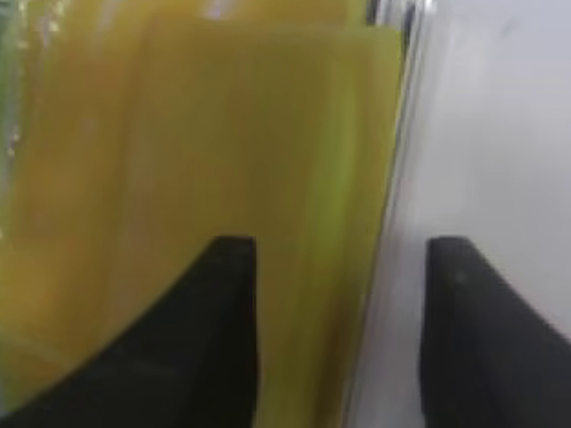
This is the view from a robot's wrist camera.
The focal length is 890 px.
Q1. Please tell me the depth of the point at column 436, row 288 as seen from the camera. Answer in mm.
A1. Approximately 105 mm

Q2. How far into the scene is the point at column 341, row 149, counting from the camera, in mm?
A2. Approximately 146 mm

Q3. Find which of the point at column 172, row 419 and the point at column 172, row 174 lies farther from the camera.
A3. The point at column 172, row 174

